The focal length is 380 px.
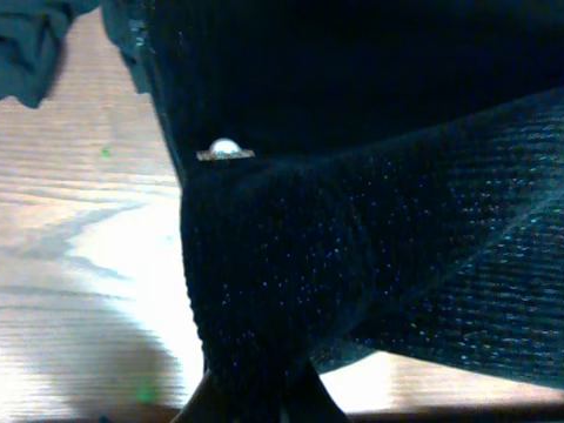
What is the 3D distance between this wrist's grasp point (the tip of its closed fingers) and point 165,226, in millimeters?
238

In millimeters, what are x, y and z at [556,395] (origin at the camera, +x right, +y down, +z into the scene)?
(253, 171, 372)

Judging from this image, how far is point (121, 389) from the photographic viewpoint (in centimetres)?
32.4

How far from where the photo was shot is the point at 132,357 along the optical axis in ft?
1.06

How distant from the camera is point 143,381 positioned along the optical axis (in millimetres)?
326

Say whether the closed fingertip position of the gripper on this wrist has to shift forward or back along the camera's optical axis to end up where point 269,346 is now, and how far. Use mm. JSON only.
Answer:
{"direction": "back", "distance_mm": 17}

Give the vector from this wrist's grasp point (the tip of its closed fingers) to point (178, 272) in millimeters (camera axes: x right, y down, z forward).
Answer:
(-81, 18, 225)

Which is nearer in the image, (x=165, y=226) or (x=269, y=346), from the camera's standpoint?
(x=269, y=346)

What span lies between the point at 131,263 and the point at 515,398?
37.1cm

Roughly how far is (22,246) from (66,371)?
4.57 inches

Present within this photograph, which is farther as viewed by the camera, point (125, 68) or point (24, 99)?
point (125, 68)

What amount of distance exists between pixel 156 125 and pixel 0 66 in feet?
0.37

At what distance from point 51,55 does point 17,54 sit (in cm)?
2.3

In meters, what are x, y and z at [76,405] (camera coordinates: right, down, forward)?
(-0.182, 0.172, 0.322)

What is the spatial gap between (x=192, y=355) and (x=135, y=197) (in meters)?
0.14

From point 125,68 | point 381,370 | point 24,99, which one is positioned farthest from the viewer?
point 381,370

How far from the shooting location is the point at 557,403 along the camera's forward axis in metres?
0.37

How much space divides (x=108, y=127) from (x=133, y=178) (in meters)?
0.04

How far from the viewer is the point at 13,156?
0.29m

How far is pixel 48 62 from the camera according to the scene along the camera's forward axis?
0.27 m

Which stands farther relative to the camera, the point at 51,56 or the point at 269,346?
the point at 51,56

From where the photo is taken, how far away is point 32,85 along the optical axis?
0.866ft

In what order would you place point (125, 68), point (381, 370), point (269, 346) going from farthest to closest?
point (381, 370) > point (125, 68) > point (269, 346)

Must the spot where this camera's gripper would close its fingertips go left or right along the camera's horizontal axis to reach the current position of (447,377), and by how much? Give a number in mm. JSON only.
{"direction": "right", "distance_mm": 159}

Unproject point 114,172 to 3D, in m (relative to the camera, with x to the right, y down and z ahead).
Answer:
(-0.139, -0.033, 0.305)

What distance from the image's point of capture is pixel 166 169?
310mm

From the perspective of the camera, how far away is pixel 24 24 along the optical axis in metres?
0.26
